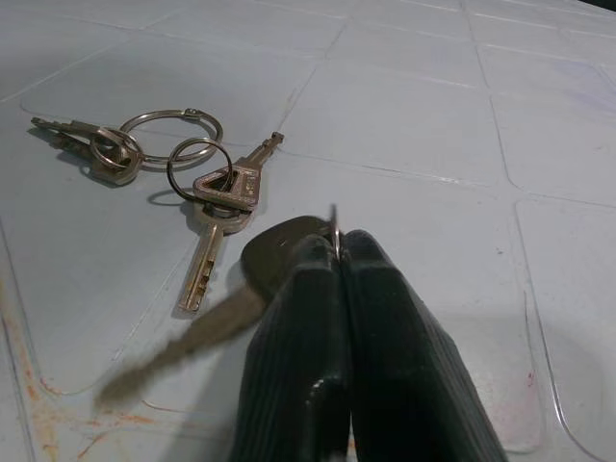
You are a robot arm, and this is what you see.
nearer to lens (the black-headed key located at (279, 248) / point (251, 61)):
black-headed key located at (279, 248)
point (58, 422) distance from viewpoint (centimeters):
8.3
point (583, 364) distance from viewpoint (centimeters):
10.9
